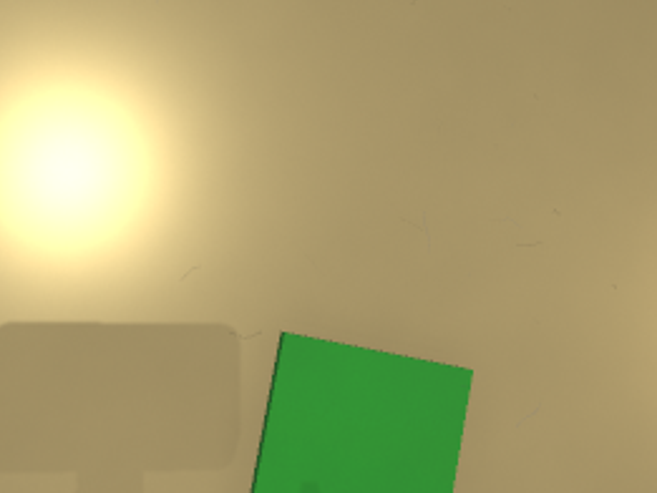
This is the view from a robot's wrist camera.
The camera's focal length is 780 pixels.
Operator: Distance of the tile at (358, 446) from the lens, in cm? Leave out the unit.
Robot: 19.6
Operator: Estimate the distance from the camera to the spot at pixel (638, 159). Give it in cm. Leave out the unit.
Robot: 22.5
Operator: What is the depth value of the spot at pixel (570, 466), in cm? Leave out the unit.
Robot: 21.7
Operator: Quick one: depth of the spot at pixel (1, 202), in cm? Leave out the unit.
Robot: 17.5
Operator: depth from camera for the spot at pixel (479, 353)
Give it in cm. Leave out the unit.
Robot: 21.0
